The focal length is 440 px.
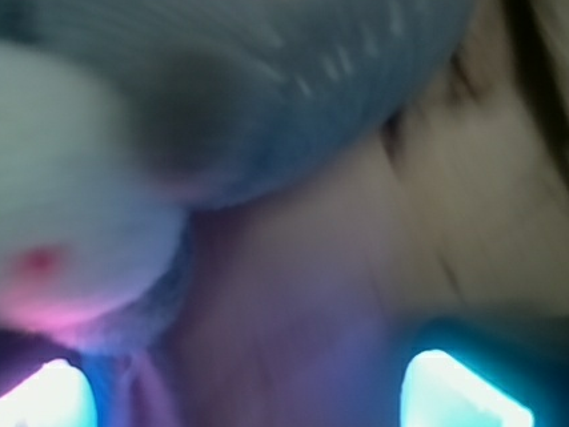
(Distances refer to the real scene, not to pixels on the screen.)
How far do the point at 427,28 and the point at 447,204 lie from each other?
0.090 ft

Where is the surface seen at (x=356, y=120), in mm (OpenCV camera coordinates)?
(11, -14, 69)

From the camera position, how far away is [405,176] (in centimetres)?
7.3

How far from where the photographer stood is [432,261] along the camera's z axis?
0.241ft

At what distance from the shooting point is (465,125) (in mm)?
74

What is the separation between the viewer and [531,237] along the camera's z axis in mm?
75

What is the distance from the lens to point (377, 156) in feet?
0.24

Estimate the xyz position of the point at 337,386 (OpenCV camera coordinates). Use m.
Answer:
(0.009, 0.028, 0.072)

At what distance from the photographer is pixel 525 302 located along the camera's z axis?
7.5 cm

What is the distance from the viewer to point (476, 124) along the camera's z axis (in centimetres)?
7.4

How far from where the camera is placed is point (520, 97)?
73mm

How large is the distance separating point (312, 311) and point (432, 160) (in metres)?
0.03

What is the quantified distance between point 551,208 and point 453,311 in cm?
2.4

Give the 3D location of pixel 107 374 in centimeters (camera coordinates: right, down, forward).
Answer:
(-2.9, 2.6, 6.8)

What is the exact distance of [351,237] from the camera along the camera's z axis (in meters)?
0.07

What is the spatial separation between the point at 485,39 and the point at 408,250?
0.110 ft

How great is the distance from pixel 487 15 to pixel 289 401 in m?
0.07

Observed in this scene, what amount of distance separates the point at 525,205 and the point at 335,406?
0.148 ft
